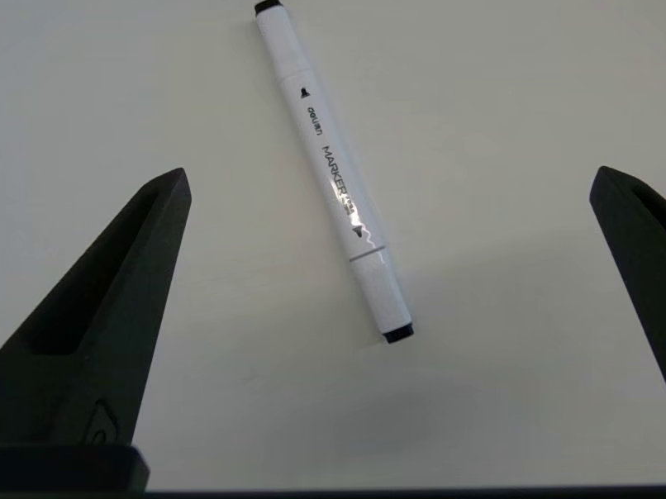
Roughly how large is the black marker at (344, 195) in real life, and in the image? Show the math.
Real size: about 15.3 cm
Edge pixels: (265, 0), (403, 338)
Size in the image = sqrt((403 - 265)^2 + (338 - 0)^2) = 365 px
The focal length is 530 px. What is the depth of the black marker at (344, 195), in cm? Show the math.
Depth = focal length * real size / size in the image = 530 * 15.3 / 365 = 22.2 cm
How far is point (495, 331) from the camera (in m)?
0.222
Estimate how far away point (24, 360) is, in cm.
7.1
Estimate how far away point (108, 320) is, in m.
0.077
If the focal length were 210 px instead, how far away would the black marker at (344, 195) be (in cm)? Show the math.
Depth = focal length * real size / size in the image = 210 * 15.3 / 365 = 8.8 cm
